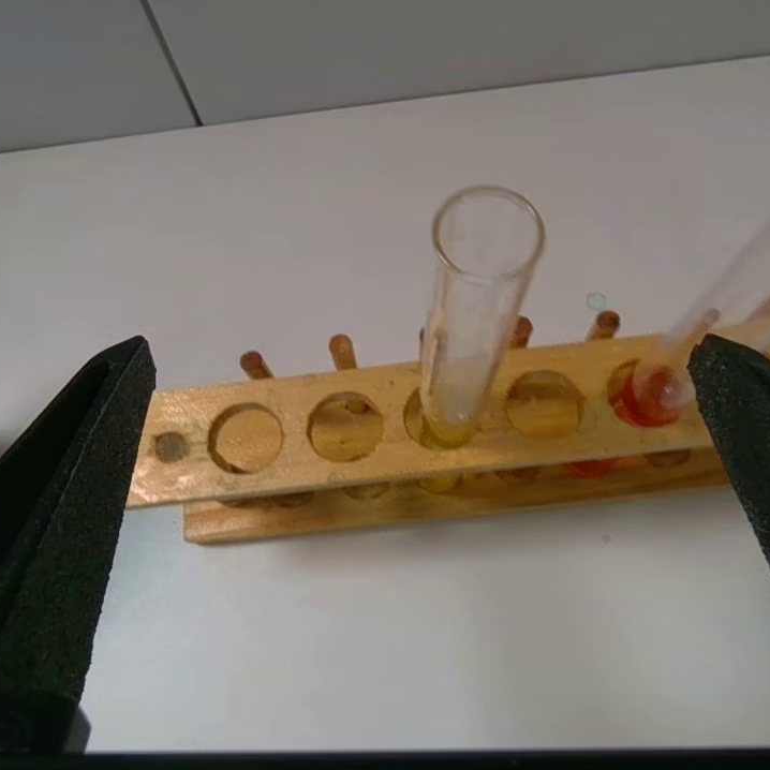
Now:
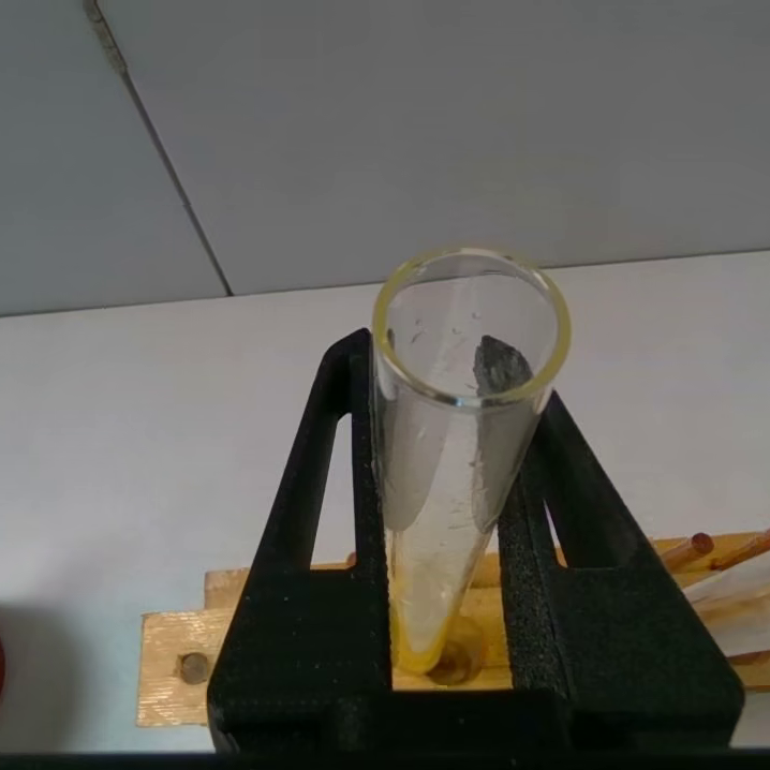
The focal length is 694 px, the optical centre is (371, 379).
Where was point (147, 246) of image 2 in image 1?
[105, 62]
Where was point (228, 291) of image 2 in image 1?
[198, 121]
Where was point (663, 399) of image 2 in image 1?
[660, 210]
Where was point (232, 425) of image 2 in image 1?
[208, 256]
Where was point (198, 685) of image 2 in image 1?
[172, 465]
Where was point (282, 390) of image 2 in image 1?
[259, 220]
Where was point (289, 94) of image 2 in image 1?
out of view
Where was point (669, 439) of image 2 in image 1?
[667, 249]
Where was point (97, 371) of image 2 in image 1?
[62, 211]
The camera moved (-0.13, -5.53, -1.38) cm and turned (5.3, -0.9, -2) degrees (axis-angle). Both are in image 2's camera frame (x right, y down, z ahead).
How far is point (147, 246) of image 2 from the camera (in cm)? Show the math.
Same point in image 1: (105, 62)
Lens distortion: small
Corrected for the turn = (105, 62) rotated by (-5.3, 0.9, 2) degrees = (137, 130)
Disparity in y = 130 - 246 = -116 px
Pixels from centre = 130 - 379 = -249 px
Depth = (focal length * move down - pixels from centre * move ahead) / disparity = (694 * (-5.53) - (-249) * (-1.38)) / (-116) = (-3837.82 - 343.62) / (-116) = -4181.44 / (-116) = 36.0 cm
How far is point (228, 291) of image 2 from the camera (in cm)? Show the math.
Same point in image 1: (198, 121)
Lens distortion: small
Corrected for the turn = (198, 121) rotated by (-5.3, 0.9, 2) degrees = (222, 187)
Disparity in y = 187 - 291 = -104 px
Pixels from centre = 187 - 379 = -192 px
Depth = (focal length * move down - pixels from centre * move ahead) / disparity = (694 * (-5.53) - (-192) * (-1.38)) / (-104) = (-3837.82 - 264.96) / (-104) = -4102.78 / (-104) = 39.4 cm
